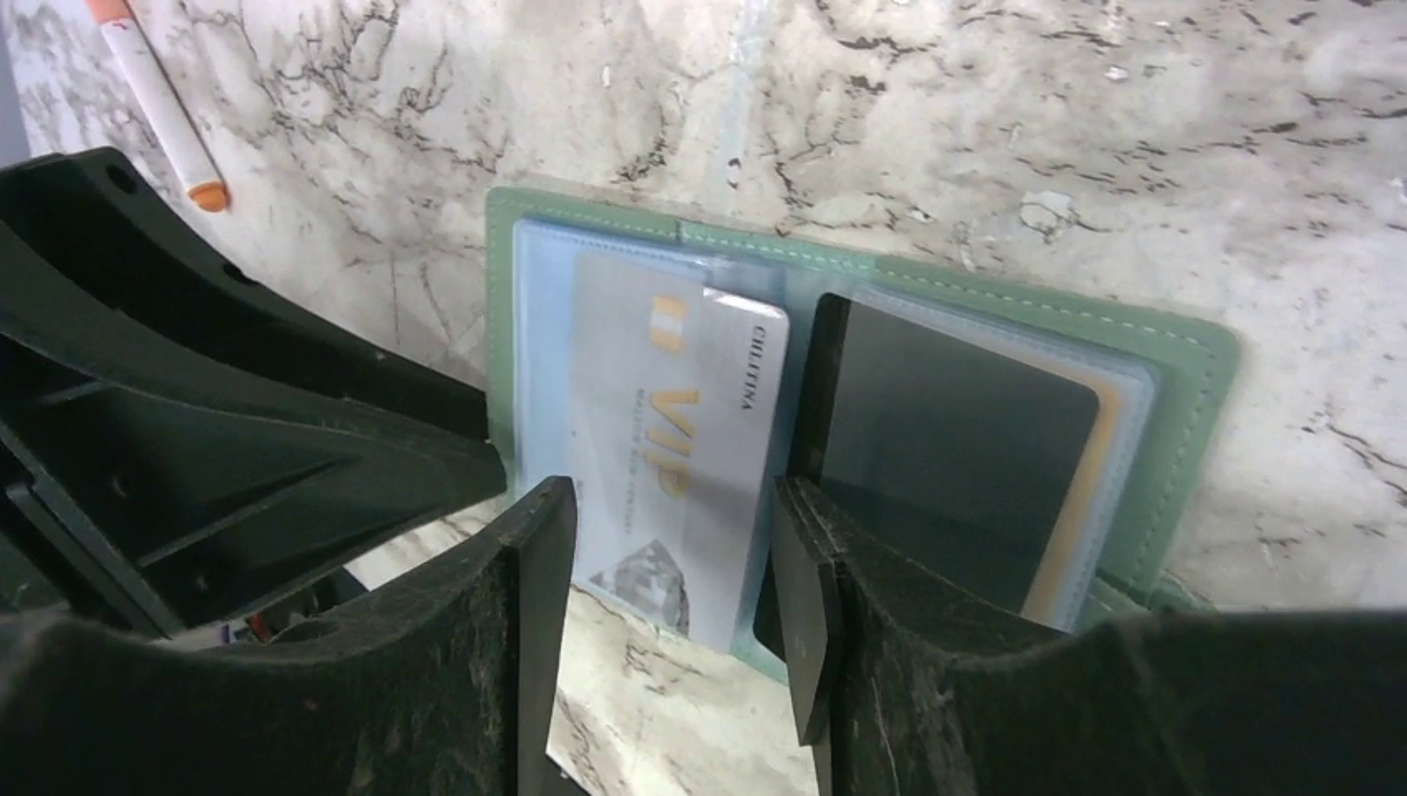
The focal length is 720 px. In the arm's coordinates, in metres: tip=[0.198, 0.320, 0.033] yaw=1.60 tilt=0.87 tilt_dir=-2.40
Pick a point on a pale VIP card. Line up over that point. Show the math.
Pale VIP card: pixel (681, 344)
Where the gripper would land: (710, 475)
Offset right in the image ≈ -0.007 m
Offset up in the image ≈ 0.029 m
Image right, in the arm's axes = (cos(yaw), sin(yaw)) = (cos(1.60), sin(1.60)) = (-0.029, 1.000)
Image up, in the arm's axes = (-sin(yaw), cos(yaw)) = (-1.000, -0.029)
Move = offset right * image right + offset up * image up = -0.007 * (-0.029, 1.000) + 0.029 * (-1.000, -0.029) = (-0.029, -0.008) m
New position = tip + move = (0.198, 0.320) + (-0.029, -0.008) = (0.169, 0.312) m
Length of the move = sqrt((-0.029)^2 + (-0.008)^2) = 0.030 m
Lined up to begin with (within 0.02 m)? 0.030 >= 0.02, so no
